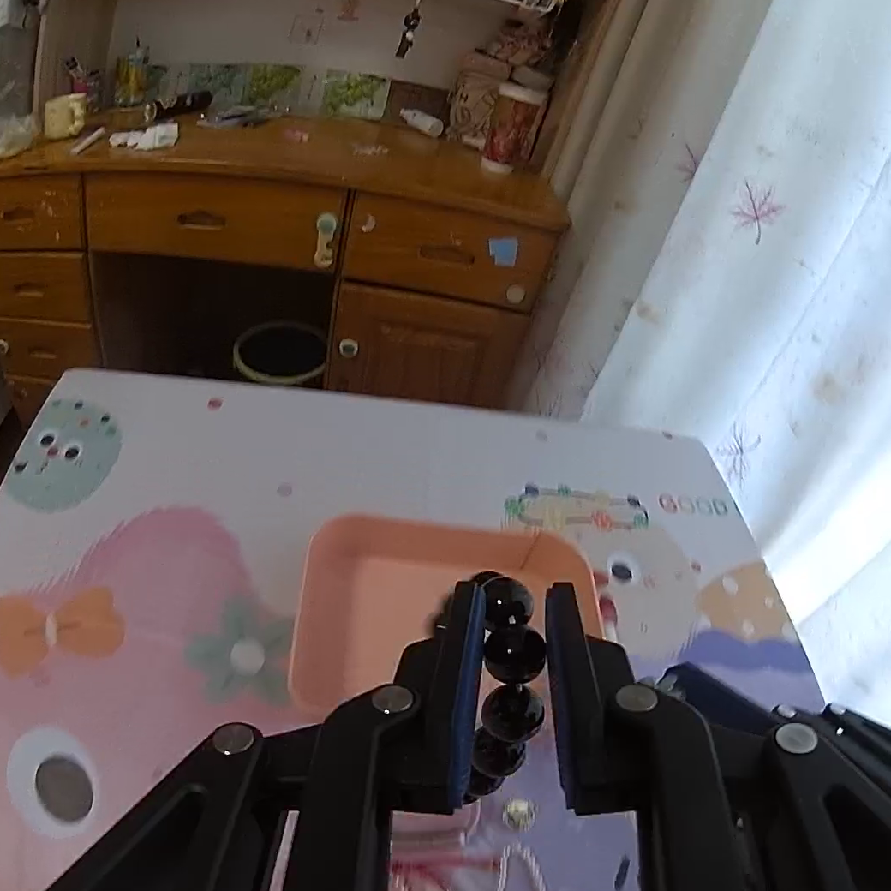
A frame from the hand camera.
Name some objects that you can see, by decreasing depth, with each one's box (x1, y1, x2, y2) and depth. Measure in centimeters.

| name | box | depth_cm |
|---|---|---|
| trash bin | [233, 320, 326, 386] | 114.9 |
| red paper cup | [481, 82, 547, 174] | 82.2 |
| pink plastic tray | [289, 514, 602, 715] | 33.0 |

